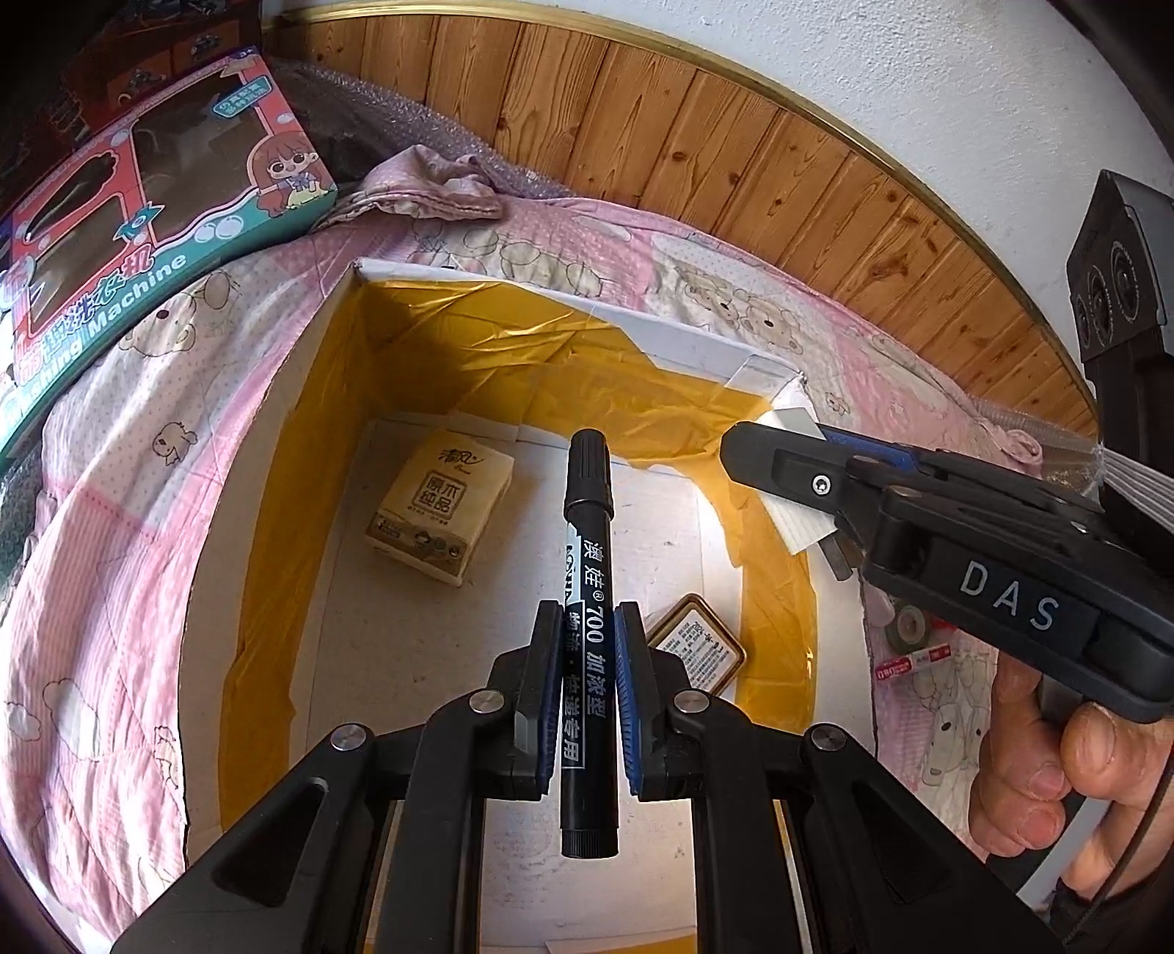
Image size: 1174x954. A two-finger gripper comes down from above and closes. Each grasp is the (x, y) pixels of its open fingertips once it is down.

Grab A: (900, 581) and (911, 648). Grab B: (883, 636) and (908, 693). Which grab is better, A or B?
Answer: B

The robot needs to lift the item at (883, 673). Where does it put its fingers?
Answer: [[901, 641], [908, 683]]

